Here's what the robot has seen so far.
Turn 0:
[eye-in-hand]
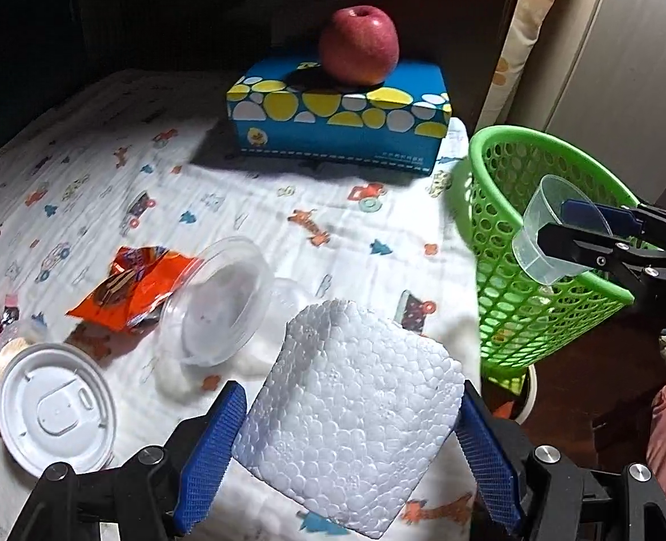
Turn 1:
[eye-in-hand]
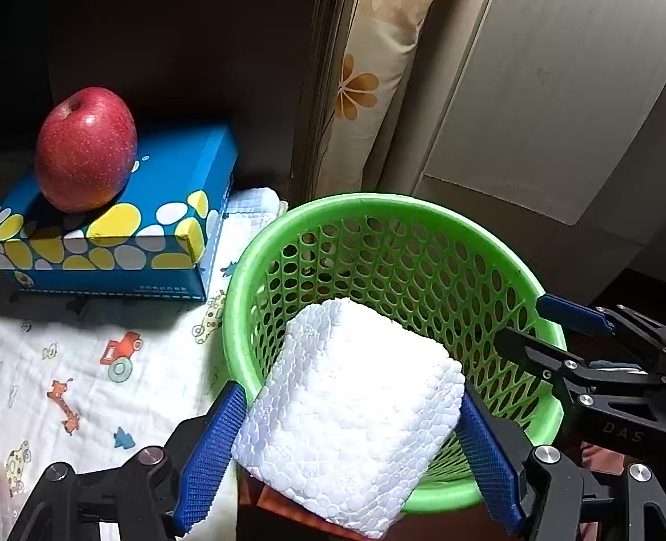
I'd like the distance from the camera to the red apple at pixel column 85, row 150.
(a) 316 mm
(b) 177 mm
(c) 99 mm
b
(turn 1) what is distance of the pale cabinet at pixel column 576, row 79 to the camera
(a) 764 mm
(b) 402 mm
b
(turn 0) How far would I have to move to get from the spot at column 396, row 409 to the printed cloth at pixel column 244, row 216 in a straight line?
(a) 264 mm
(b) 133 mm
a
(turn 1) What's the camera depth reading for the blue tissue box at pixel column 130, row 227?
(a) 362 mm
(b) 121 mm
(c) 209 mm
c
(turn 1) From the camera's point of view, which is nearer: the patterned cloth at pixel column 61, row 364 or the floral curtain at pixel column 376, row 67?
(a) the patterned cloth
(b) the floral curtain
a
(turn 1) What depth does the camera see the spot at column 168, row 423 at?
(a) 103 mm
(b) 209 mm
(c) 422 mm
b
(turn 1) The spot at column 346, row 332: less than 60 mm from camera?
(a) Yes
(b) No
b
